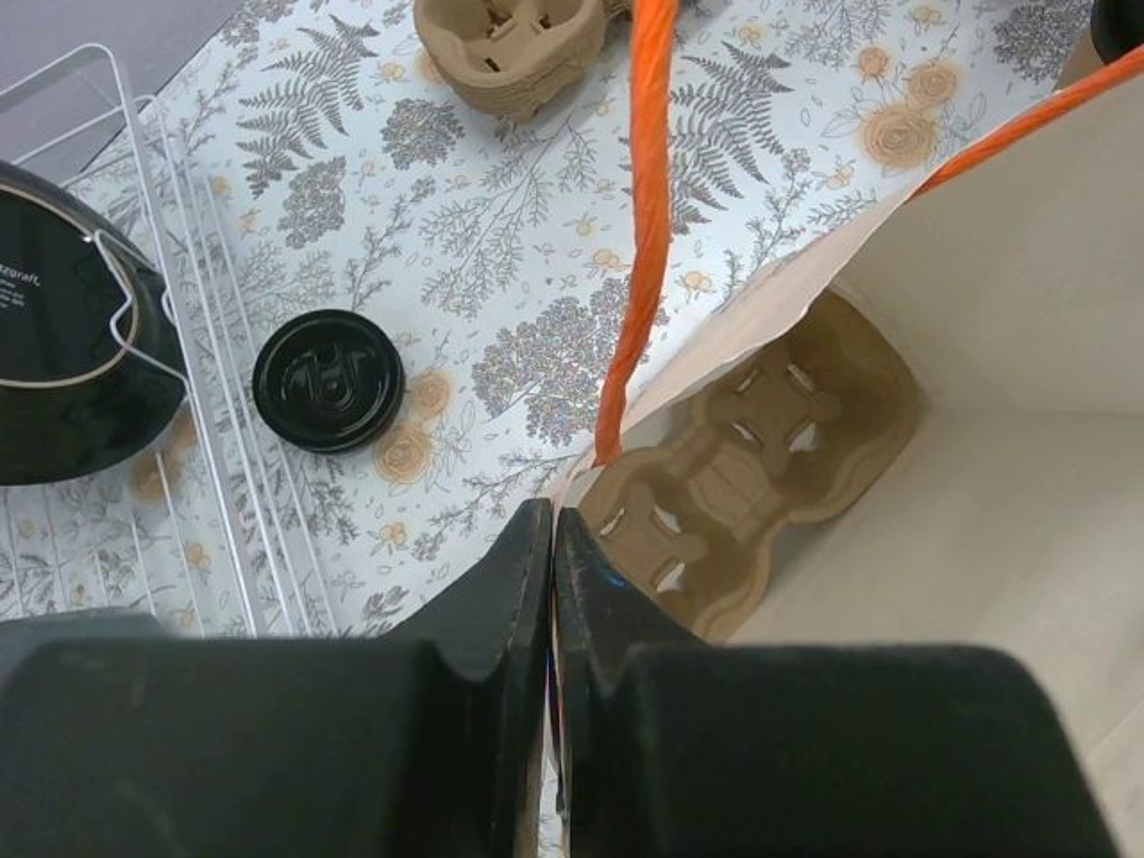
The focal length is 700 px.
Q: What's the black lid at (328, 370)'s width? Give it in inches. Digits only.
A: 3.4
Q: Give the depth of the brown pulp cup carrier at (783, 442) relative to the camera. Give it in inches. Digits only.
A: 14.8
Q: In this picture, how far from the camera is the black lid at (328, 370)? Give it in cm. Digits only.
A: 44.5
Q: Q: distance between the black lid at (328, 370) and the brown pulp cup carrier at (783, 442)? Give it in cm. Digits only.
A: 28.0
